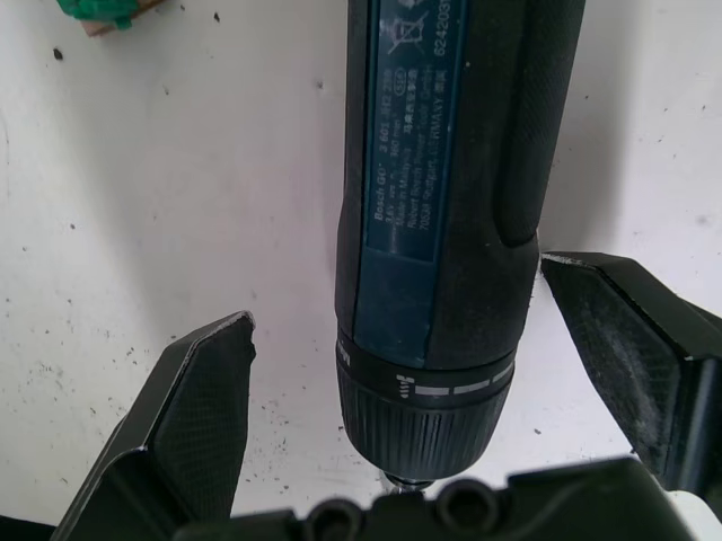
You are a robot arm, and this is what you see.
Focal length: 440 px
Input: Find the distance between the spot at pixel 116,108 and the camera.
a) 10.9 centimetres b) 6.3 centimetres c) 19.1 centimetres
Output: a
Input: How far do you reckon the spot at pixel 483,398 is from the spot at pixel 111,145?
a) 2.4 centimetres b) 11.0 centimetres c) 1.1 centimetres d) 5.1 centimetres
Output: b
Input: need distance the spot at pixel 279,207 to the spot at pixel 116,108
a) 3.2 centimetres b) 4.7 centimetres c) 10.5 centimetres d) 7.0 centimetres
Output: b
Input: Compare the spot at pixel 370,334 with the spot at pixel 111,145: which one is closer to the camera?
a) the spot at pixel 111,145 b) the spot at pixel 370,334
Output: b
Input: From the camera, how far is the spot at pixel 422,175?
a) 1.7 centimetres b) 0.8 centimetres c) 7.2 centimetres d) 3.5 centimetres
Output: c
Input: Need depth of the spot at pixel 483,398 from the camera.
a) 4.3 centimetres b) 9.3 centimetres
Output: b
